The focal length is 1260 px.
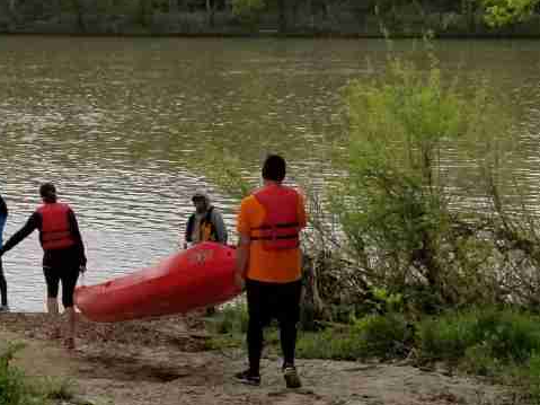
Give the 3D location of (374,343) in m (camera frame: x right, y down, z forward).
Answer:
(0.91, 1.22, 10.90)

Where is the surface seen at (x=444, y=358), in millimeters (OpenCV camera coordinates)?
(1452, 1292, 10422)

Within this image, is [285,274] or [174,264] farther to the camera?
[174,264]

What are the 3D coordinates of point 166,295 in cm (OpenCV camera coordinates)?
(-98, 88, 1193)

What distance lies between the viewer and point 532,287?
40.1 ft

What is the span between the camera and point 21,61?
211 feet

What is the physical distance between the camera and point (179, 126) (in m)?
36.4

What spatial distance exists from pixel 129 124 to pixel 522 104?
12.6m

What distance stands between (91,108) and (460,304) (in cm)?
3068

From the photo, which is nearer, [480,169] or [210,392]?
[210,392]

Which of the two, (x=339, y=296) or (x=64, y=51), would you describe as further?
(x=64, y=51)

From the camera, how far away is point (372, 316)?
11169 mm

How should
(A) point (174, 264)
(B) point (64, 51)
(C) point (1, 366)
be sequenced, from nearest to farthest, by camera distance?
1. (C) point (1, 366)
2. (A) point (174, 264)
3. (B) point (64, 51)

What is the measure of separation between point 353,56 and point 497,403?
58797 mm

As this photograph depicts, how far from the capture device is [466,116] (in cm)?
1283

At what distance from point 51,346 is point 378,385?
3841 mm

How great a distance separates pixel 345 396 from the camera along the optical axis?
29.0ft

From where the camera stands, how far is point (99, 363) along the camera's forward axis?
11138mm

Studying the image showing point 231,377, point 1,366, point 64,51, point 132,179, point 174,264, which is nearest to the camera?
point 1,366

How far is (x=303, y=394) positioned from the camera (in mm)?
8945

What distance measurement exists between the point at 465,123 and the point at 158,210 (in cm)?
1017

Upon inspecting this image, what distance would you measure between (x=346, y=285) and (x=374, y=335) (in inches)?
82.1

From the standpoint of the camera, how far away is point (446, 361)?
1034cm
